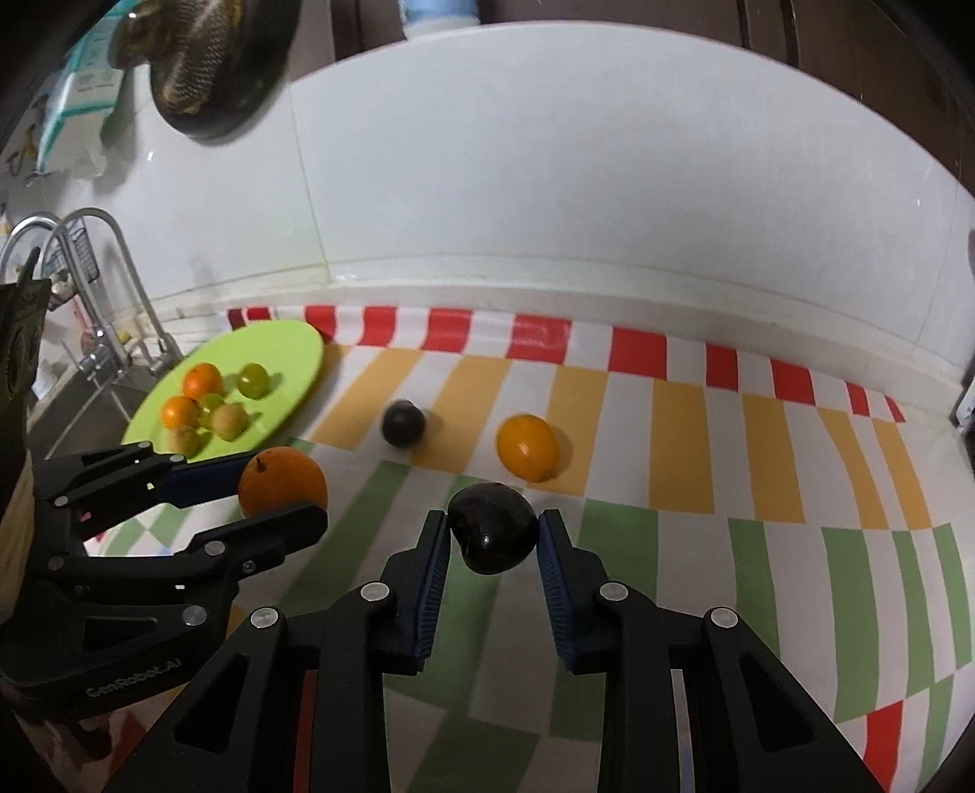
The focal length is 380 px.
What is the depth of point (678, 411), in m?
0.22
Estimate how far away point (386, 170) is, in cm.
23.5
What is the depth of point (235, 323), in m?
0.35
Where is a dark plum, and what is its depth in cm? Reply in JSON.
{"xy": [494, 528], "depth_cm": 10.8}
